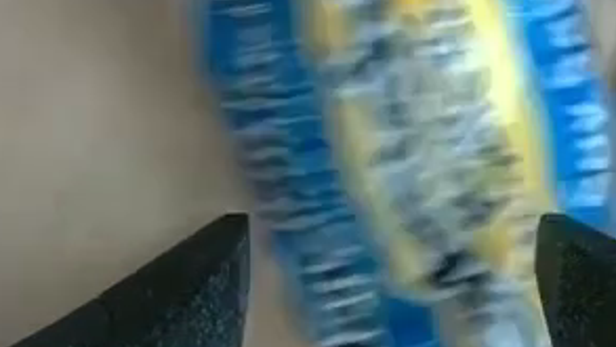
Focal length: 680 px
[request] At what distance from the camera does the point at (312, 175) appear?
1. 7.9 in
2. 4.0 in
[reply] 2
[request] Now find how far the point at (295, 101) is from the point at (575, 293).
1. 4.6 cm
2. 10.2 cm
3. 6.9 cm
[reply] 1
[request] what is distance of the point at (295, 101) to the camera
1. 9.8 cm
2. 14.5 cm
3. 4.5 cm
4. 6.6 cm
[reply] 1
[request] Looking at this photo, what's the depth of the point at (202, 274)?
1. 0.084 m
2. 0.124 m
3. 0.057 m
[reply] 1
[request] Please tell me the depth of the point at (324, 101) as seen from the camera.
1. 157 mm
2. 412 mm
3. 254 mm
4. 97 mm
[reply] 4
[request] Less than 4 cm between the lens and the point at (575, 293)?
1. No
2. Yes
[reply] 1
